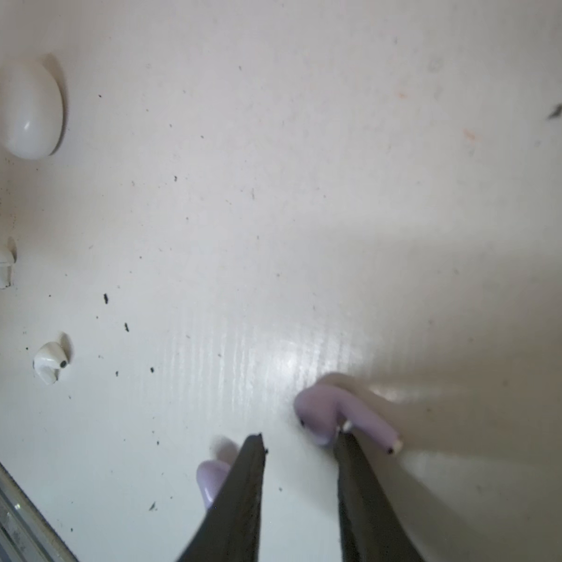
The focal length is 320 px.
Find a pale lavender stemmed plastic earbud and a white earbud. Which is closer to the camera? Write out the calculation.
Pale lavender stemmed plastic earbud: at (329, 410), depth: about 9.7 cm
White earbud: at (51, 359), depth: about 18.1 cm
Compare the depths: 9.7 < 18.1
Answer: pale lavender stemmed plastic earbud
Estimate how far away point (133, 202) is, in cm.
14.4
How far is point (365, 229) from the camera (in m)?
0.09
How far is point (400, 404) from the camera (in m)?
0.09
